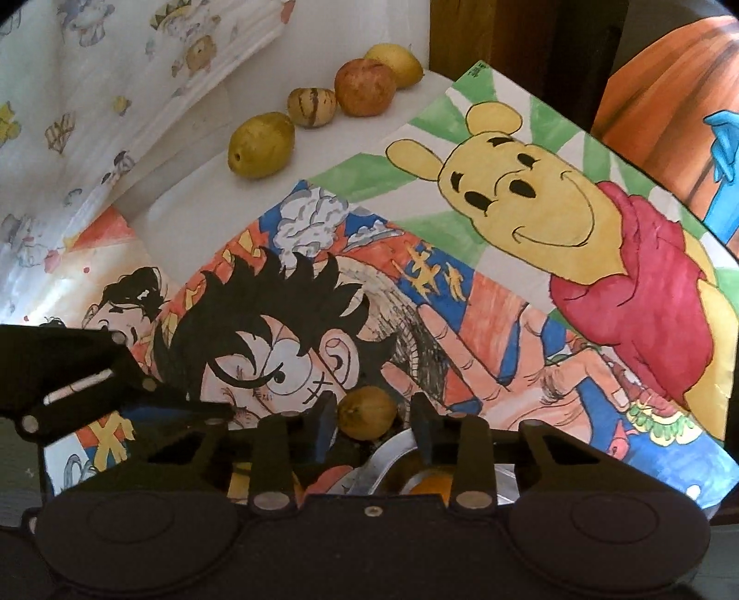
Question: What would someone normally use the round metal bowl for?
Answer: Holding or serving food

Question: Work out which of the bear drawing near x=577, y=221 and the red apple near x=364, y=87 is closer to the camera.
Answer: the bear drawing

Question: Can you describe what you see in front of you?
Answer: I see my black gripper holding a small round brownish fruit over a metal bowl, with colorful cartoon drawings beneath and several fruits on a white surface behind them.

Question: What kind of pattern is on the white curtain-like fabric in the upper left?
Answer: It is printed with small, scattered cartoon-style figures in soft colors.

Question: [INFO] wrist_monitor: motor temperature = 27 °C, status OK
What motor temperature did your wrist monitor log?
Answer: 27 °C

